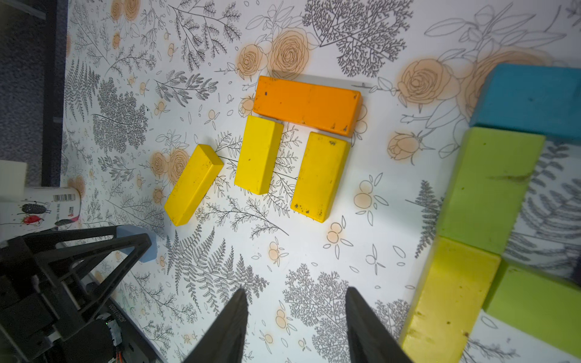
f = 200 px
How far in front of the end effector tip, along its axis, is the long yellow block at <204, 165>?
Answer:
0.126 m
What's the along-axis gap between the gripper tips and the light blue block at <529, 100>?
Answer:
0.045 m
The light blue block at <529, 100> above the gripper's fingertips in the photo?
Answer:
Yes
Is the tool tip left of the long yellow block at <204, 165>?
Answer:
No
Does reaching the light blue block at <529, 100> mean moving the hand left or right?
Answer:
Right
